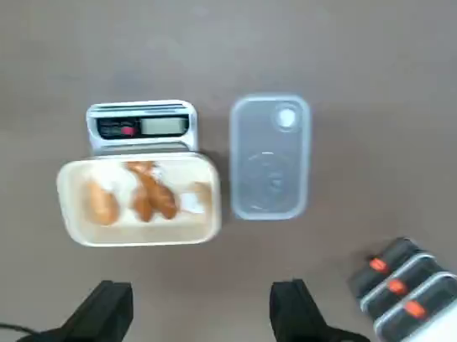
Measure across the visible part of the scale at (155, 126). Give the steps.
True size ≈ 15.4 cm
Edges: (88, 129), (197, 124)
Size in the image = √((197 - 88)² + (129 - 124)²) = 109 px
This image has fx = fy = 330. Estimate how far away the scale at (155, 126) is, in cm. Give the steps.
Distance from the camera = focal length · true size / size in the image = 330 · 15.4 / 109 = 46.6 cm
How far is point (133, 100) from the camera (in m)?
0.461
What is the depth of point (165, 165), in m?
0.449
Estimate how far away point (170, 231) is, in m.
0.454
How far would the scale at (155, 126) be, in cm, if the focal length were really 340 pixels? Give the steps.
Distance from the camera = focal length · true size / size in the image = 340 · 15.4 / 109 = 48.0 cm
